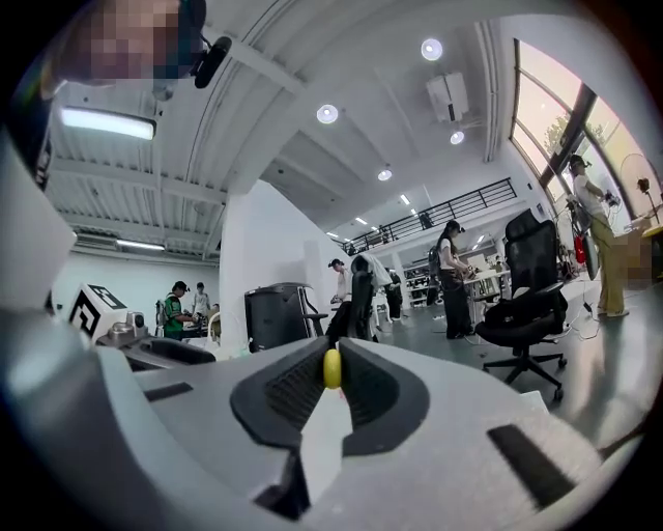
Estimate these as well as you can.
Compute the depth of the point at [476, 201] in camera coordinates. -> approx. 4.0 m
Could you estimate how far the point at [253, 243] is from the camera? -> approx. 2.5 m
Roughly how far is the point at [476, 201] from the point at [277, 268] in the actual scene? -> approx. 6.3 m
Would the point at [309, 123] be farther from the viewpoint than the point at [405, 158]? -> nope
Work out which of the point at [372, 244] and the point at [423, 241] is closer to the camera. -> the point at [423, 241]
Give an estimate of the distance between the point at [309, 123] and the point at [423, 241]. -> approx. 5.3 m
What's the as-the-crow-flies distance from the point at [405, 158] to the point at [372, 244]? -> approx. 3.7 m
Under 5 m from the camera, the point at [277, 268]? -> yep
